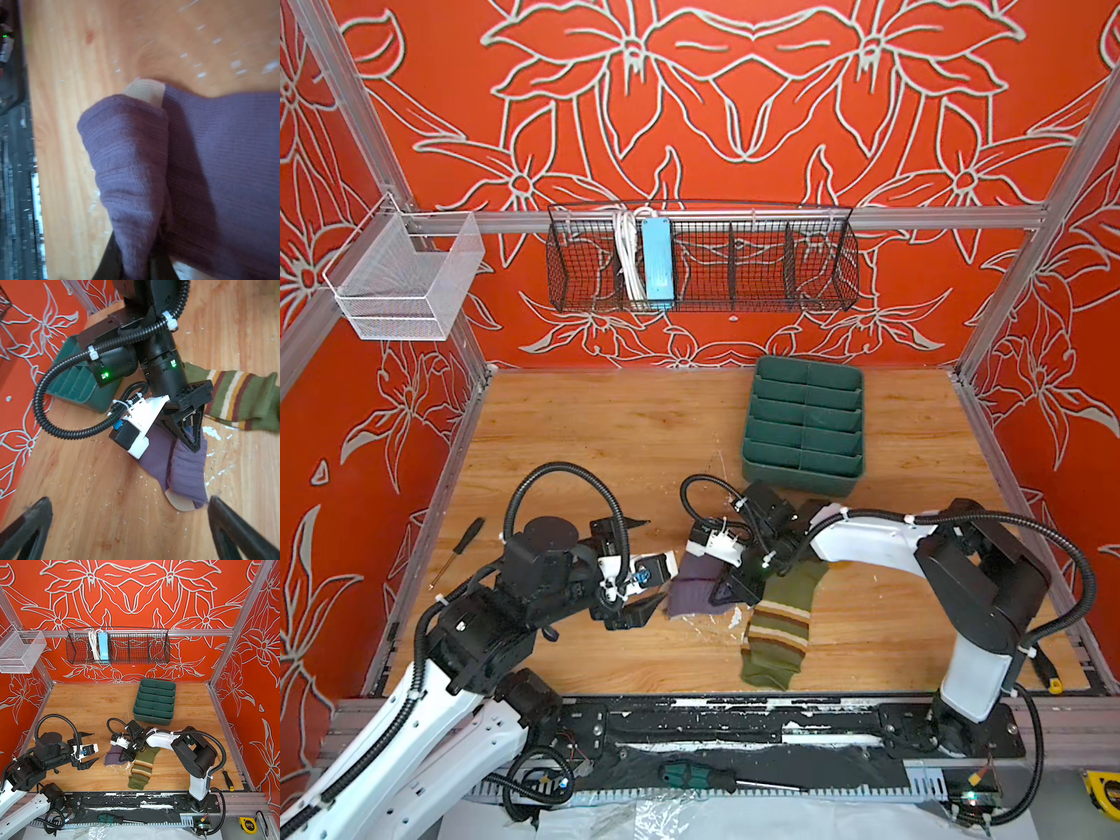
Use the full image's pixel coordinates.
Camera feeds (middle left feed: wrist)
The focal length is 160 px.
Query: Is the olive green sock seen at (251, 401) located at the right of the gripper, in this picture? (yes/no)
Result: yes
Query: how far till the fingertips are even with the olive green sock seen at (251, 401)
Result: 181 mm from the fingertips.
